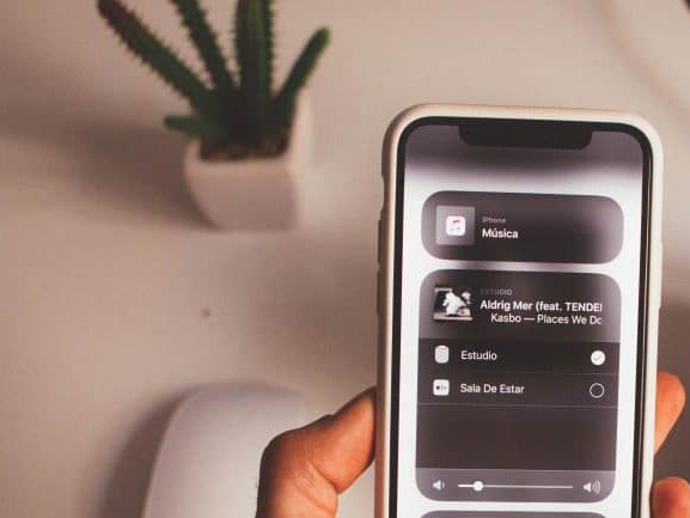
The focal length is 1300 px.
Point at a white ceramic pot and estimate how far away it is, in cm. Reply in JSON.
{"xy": [256, 182], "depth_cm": 47.1}
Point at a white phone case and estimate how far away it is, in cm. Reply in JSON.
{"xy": [388, 335], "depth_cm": 38.1}
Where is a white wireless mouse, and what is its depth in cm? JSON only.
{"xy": [207, 506], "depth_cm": 43.8}
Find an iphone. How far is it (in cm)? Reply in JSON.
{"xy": [517, 377], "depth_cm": 39.0}
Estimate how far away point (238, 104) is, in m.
0.470
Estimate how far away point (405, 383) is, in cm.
38.7
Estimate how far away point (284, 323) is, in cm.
48.2
